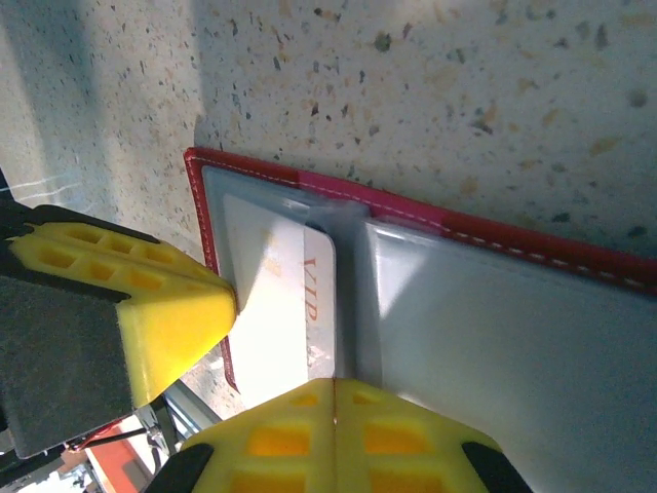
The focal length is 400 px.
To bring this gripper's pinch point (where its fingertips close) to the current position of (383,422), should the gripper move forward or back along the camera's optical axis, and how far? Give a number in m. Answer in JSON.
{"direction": "back", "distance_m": 0.023}

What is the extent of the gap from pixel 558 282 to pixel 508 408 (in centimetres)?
3.0

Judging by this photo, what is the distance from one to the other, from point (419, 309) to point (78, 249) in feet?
0.325

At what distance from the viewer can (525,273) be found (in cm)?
6.7

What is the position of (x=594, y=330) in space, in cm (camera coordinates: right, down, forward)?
(4.2, 1.3, 6.3)

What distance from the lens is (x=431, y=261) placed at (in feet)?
0.259

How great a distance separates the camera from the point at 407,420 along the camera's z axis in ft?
0.230

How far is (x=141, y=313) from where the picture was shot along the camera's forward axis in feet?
0.346

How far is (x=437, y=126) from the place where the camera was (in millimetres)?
72

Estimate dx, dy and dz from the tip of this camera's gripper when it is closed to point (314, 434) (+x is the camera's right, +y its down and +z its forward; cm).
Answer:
(-0.4, -0.4, -2.7)

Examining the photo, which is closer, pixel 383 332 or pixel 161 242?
pixel 383 332

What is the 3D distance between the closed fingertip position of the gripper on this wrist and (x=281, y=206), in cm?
5.0

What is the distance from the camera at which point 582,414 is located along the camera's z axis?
0.069m

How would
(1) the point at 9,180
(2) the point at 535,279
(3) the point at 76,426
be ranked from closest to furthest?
(2) the point at 535,279 < (3) the point at 76,426 < (1) the point at 9,180

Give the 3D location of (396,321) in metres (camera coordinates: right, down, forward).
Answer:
(0.015, 0.016, 0.090)

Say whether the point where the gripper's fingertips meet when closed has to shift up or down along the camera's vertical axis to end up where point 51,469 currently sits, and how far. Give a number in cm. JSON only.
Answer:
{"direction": "down", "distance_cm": 14.7}

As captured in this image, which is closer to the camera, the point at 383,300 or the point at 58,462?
the point at 383,300

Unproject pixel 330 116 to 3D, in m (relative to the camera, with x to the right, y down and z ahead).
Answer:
(0.000, -0.030, 0.089)

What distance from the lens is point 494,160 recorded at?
6.7cm

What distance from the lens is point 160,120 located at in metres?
0.146

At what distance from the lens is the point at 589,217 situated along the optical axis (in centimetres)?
6.1

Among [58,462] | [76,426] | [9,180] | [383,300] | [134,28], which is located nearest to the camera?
[383,300]

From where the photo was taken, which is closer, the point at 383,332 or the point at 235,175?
the point at 383,332

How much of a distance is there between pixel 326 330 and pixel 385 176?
40 mm

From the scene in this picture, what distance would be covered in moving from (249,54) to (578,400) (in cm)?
10.2

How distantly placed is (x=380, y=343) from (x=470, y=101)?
57mm
